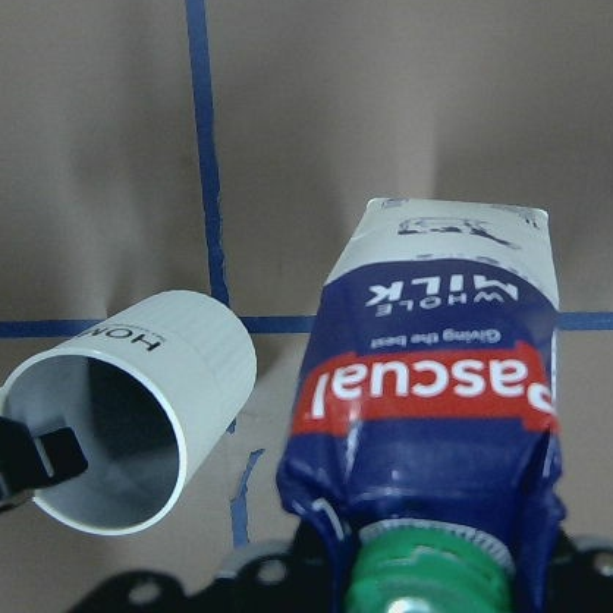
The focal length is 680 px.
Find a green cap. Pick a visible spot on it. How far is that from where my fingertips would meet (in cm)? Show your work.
Where the fingertips would meet: at (417, 508), depth ≈ 16.0 cm
Green cap: at (414, 569), depth ≈ 11.6 cm
Ahead = object depth - fingertip depth = 11.6 - 16.0 = -4.4 cm
Right of the fingertips ≈ -0.4 cm
Down from the fingertips ≈ -0.5 cm
Total distance = √(ahead² + right² + down²) = √((-4.4)² + (-0.4)² + (-0.5)²) = 4.4 cm
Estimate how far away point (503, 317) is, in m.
0.15
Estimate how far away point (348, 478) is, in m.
0.13
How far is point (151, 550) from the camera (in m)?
0.41
